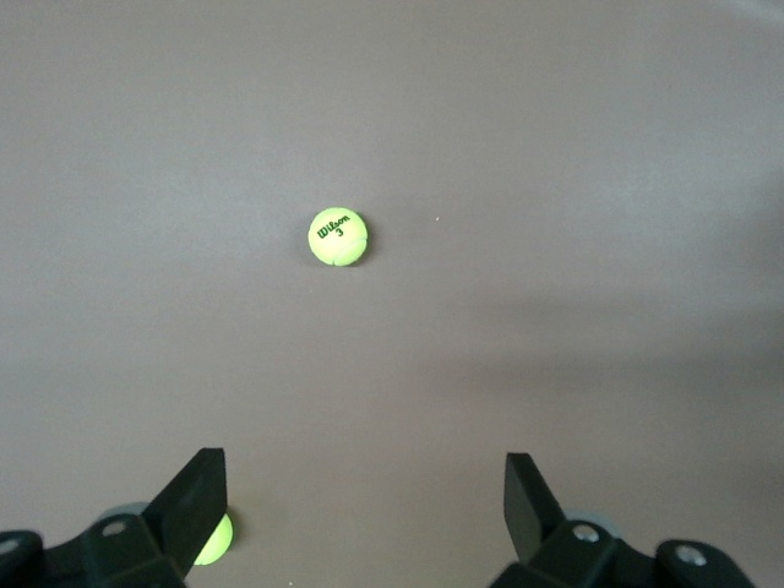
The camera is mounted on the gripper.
how much further does the gripper need to advance to be level with the ball at (338, 232)
A) 15in
B) 25in
C) 9in
D) 5in
A

Is the ball at (338, 232) within 2in of the gripper's line of approach?
A) Yes
B) No
B

